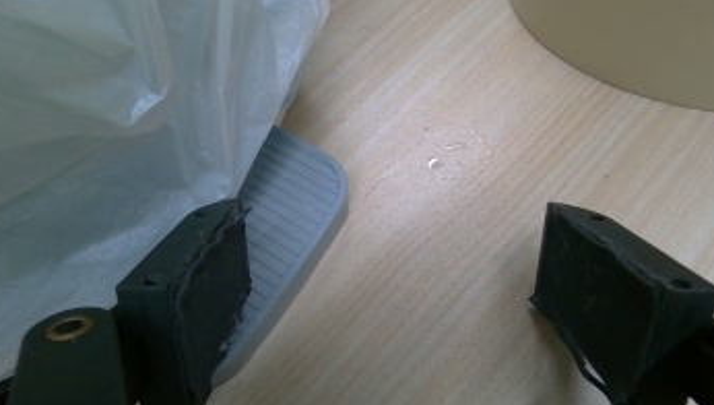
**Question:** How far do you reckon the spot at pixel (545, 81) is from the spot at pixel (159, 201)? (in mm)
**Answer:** 124 mm

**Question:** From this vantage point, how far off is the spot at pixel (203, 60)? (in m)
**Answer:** 0.084 m

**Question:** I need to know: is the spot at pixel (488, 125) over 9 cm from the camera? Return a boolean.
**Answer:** true

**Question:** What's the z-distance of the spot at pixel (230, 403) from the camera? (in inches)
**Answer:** 4.2 in

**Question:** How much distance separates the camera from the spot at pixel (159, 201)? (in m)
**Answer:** 0.095 m

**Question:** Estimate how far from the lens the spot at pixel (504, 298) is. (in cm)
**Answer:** 11.2 cm

